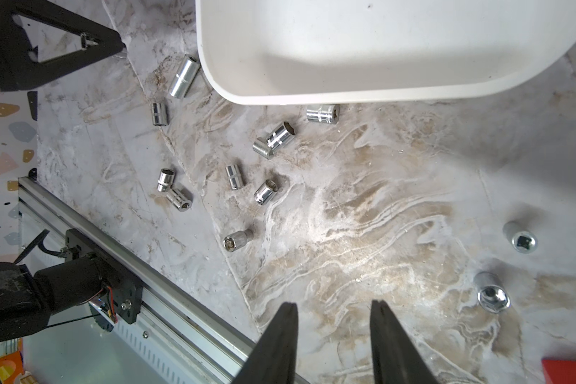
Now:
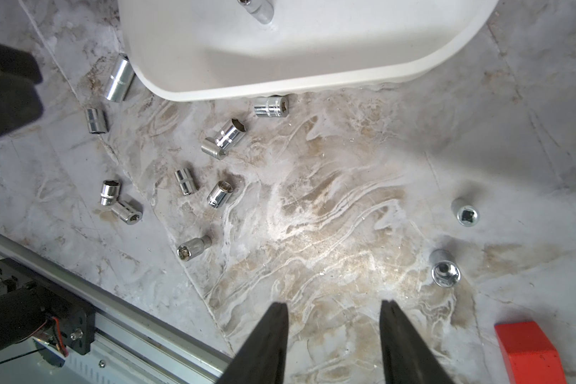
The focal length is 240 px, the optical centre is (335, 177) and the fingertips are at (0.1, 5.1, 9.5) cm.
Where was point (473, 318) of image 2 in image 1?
[517, 349]
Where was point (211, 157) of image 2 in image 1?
[260, 156]
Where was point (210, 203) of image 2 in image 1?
[257, 200]
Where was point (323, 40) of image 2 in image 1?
[380, 51]
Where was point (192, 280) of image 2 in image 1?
[231, 269]
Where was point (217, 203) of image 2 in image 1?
[263, 200]
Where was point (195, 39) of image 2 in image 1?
[256, 43]
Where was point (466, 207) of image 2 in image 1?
[522, 232]
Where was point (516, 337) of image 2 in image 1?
[566, 376]
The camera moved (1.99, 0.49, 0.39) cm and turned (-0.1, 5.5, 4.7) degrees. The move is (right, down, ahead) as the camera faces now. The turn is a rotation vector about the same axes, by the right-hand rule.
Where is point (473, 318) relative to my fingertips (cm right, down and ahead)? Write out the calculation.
Match in image 1: (517, 349)
Lens distortion: small
Without the rotation = (517, 349) rotated by (0.1, -5.5, -4.7) degrees = (495, 323)
Shift in x = 495 - 473 = 22 px
Pixels from centre = 495 - 335 = 160 px
Depth = (focal length * move right - pixels from centre * move ahead) / shift = (240 * 1.99 - 160 * 0.39) / 22 = (477.6 - 62.4) / 22 = 415.2 / 22 = 18.9 cm
Right of the camera ~ 10.9 cm
Down from the camera ~ 10.4 cm
Offset = (right, down, depth) - fingertips = (10.9, 10.4, 18.9) - (0.1, 5.1, 9.5) = (10.8, 5.3, 9.4) cm
Between the fingers? no
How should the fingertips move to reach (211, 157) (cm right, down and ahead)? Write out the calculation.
Match in image 1: (260, 156)
Lens distortion: small
Without the rotation = (260, 156) rotated by (0.1, -5.5, -4.7) degrees = (232, 162)
Shift in x = 232 - 211 = 21 px
Pixels from centre = 232 - 335 = -103 px
Depth = (focal length * move right - pixels from centre * move ahead) / shift = (240 * 1.99 - (-103) * 0.39) / 21 = (477.6 - (-40.17)) / 21 = 517.77 / 21 = 24.7 cm
Right of the camera ~ -12.7 cm
Down from the camera ~ -1.9 cm
Offset = (right, down, depth) - fingertips = (-12.7, -1.9, 24.7) - (0.1, 5.1, 9.5) = (-12.8, -7.0, 15.2) cm
Between the fingers? no
